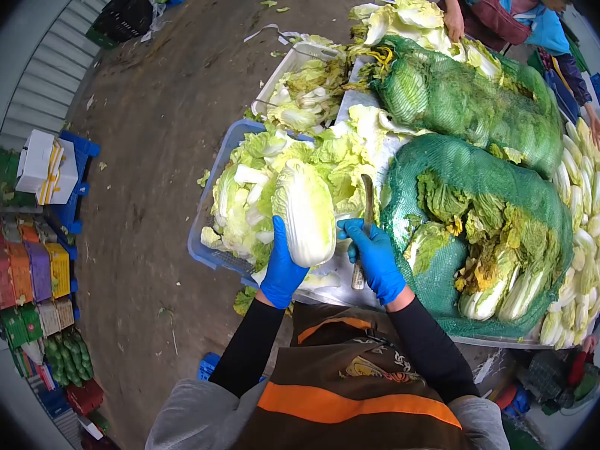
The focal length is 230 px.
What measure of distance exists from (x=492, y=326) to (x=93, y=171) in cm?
275.1

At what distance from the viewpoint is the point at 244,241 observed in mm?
813

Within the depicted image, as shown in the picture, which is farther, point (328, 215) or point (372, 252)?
point (328, 215)

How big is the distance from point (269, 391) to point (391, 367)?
0.20m

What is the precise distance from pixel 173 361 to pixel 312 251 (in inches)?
72.54

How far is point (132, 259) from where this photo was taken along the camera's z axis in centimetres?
140.6

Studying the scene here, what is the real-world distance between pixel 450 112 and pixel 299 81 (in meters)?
0.96

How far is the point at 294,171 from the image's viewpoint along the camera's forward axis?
38.9 cm

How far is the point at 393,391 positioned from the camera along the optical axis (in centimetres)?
20.8

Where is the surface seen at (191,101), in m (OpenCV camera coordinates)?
(-0.822, -0.935, 1.417)

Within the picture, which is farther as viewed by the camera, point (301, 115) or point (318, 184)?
point (301, 115)

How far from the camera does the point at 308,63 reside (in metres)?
1.17

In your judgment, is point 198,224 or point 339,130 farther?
point 198,224

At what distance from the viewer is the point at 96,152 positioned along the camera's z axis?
4.851 ft

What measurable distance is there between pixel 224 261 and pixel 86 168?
75.69 inches

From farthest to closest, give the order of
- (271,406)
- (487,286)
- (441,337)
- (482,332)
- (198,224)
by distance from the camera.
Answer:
(198,224) > (487,286) > (482,332) > (441,337) > (271,406)

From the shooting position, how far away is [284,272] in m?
0.38

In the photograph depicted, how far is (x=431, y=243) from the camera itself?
1.765ft

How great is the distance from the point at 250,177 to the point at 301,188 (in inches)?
18.71

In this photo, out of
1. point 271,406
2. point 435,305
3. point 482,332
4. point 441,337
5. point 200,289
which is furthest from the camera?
point 200,289

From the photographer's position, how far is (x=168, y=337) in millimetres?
1423

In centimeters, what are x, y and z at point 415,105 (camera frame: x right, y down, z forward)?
(28.0, -28.5, 44.6)

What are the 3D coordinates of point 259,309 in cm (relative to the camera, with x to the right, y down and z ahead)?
(-7.3, 15.2, 38.9)
